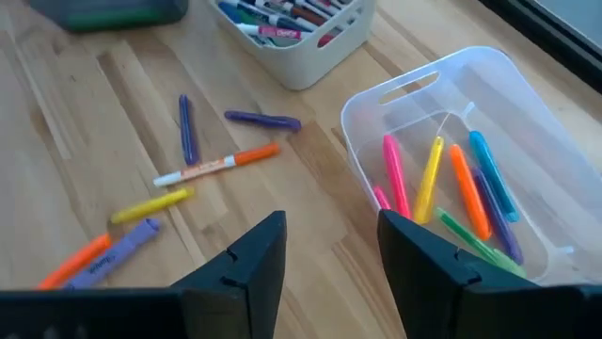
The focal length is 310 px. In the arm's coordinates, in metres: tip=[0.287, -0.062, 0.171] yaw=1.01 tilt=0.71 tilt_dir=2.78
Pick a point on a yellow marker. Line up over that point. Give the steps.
Yellow marker: at (147, 207)
Where the gripper would land: (352, 255)
Offset right in the picture ≈ -0.205 m
Offset up in the picture ≈ 0.047 m
Picture right, in the arm's axes = (cos(yaw), sin(yaw)) = (cos(1.01), sin(1.01)) = (0.532, 0.847)
Picture up, in the arm's axes = (-sin(yaw), cos(yaw)) = (-0.847, 0.532)
Move = offset right × picture right + offset up × picture up = -0.205 × (0.532, 0.847) + 0.047 × (-0.847, 0.532) = (-0.149, -0.149) m
Goal = tip + move = (0.287, -0.062) + (-0.149, -0.149) = (0.138, -0.211) m
Length of the move = √((-0.149)² + (-0.149)²) = 0.211 m
Already lined up (within 0.02 m)? 0.211 ≥ 0.02, so no
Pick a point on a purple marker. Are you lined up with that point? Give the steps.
Purple marker: at (499, 221)
Where the gripper would land: (352, 255)
Offset right in the picture ≈ 0.129 m
Offset up in the picture ≈ 0.027 m
Picture right, in the arm's axes = (cos(yaw), sin(yaw)) = (cos(1.01), sin(1.01)) = (0.532, 0.847)
Picture up, in the arm's axes = (-sin(yaw), cos(yaw)) = (-0.847, 0.532)
Move = offset right × picture right + offset up × picture up = 0.129 × (0.532, 0.847) + 0.027 × (-0.847, 0.532) = (0.046, 0.124) m
Goal = tip + move = (0.287, -0.062) + (0.046, 0.124) = (0.333, 0.062) m
Length of the move = √(0.046² + 0.124²) = 0.132 m
Lined up (within 0.02 m)? 0.132 ≥ 0.02, so no
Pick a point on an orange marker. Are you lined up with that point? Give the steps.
Orange marker: at (87, 254)
Where the gripper would land: (352, 255)
Offset right in the picture ≈ -0.260 m
Offset up in the picture ≈ 0.001 m
Picture right, in the arm's axes = (cos(yaw), sin(yaw)) = (cos(1.01), sin(1.01)) = (0.532, 0.847)
Picture up, in the arm's axes = (-sin(yaw), cos(yaw)) = (-0.847, 0.532)
Move = offset right × picture right + offset up × picture up = -0.260 × (0.532, 0.847) + 0.001 × (-0.847, 0.532) = (-0.139, -0.220) m
Goal = tip + move = (0.287, -0.062) + (-0.139, -0.220) = (0.148, -0.282) m
Length of the move = √((-0.139)² + (-0.220)²) = 0.260 m
Lined up (within 0.02 m)? 0.260 ≥ 0.02, so no
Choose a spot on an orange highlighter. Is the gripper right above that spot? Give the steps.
Orange highlighter: at (468, 191)
Where the gripper would land: (352, 255)
Offset right in the picture ≈ 0.107 m
Offset up in the picture ≈ 0.054 m
Picture right, in the arm's axes = (cos(yaw), sin(yaw)) = (cos(1.01), sin(1.01)) = (0.532, 0.847)
Picture up, in the arm's axes = (-sin(yaw), cos(yaw)) = (-0.847, 0.532)
Move = offset right × picture right + offset up × picture up = 0.107 × (0.532, 0.847) + 0.054 × (-0.847, 0.532) = (0.011, 0.119) m
Goal = tip + move = (0.287, -0.062) + (0.011, 0.119) = (0.298, 0.057) m
Length of the move = √(0.011² + 0.119²) = 0.120 m
Lined up (within 0.02 m)? 0.120 ≥ 0.02, so no
